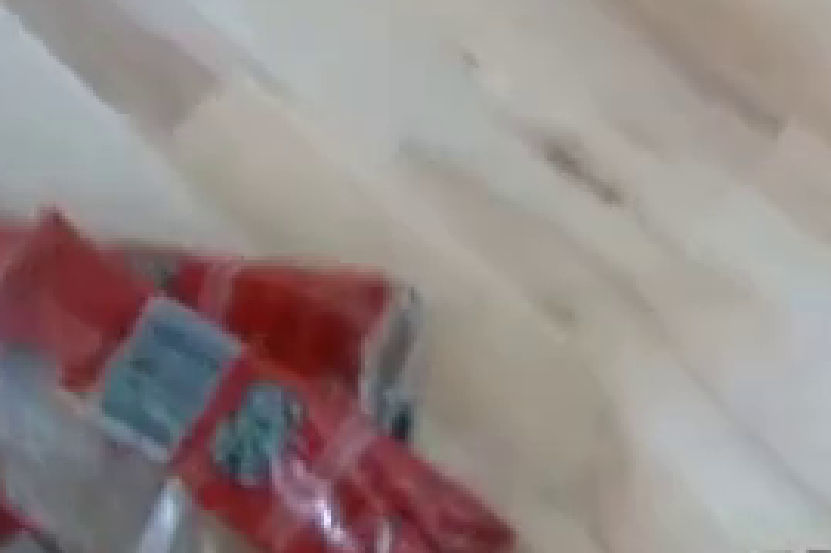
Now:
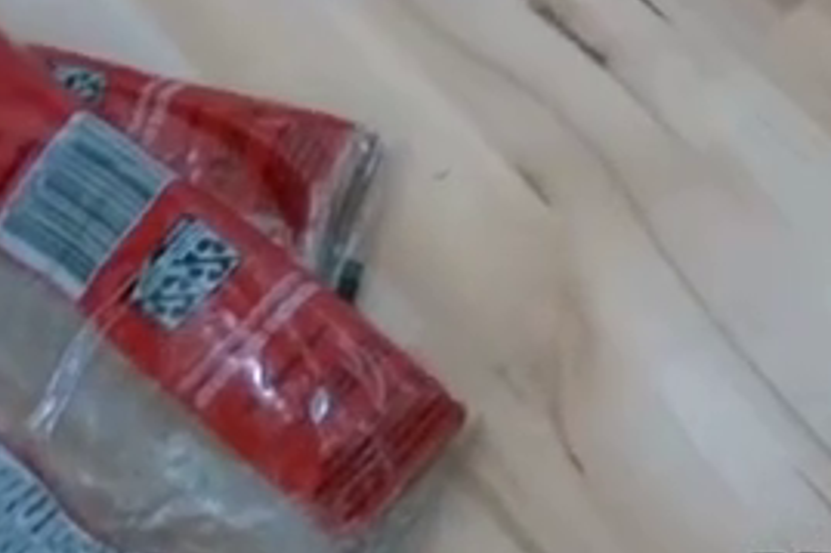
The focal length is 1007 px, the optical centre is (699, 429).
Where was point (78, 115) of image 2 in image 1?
[156, 301]
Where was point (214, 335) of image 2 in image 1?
[287, 485]
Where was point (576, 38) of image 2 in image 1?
[590, 180]
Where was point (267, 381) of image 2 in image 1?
[336, 522]
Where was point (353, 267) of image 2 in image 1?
[405, 411]
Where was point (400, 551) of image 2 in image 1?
out of view
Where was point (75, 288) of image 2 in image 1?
[163, 456]
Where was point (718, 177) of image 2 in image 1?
[728, 292]
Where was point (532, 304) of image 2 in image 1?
[569, 427]
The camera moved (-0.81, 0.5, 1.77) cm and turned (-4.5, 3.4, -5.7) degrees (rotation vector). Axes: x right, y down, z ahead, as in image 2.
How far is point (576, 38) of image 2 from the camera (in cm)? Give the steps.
Match in image 1: (590, 180)
Lens distortion: small
Without the rotation = (590, 180) rotated by (4.5, -3.4, 5.7) degrees = (556, 79)
Disparity in y = 79 − 38 = 41 px
Pixels from centre = 79 − 429 = -350 px
Depth = (focal length × move down − pixels from centre × move ahead) / disparity = (1007 × 0.5 − (-350) × 1.77) / 41 = (503.5 − (-619.5)) / 41 = 1123 / 41 = 27.4 cm
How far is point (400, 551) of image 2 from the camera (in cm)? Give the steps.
Match in image 1: out of view, so can't triangulate
Depth ≈ 24.0 cm
